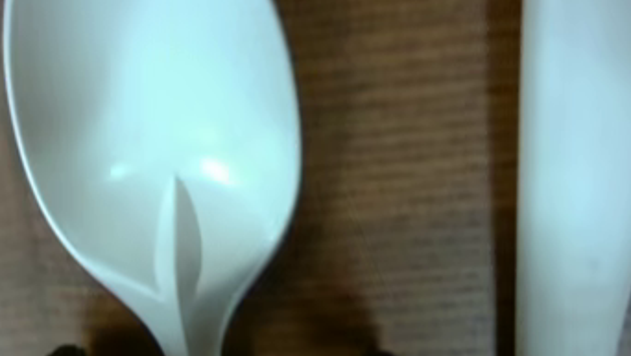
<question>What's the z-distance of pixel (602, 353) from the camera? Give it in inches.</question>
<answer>roughly 3.9 in</answer>
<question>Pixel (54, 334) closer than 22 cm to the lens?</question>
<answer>yes</answer>
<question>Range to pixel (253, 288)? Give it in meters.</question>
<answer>roughly 0.095 m</answer>
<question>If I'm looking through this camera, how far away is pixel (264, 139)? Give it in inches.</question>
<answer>roughly 3.3 in</answer>
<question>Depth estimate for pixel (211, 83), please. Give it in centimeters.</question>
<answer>roughly 8.1 cm</answer>
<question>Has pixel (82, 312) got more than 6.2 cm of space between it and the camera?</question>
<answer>yes</answer>
